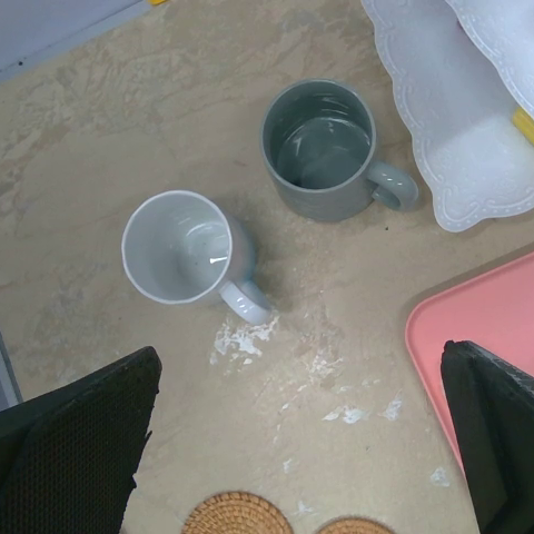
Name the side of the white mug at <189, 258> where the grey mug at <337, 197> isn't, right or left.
Left
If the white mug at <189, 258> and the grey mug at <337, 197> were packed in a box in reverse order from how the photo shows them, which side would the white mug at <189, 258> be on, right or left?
Right
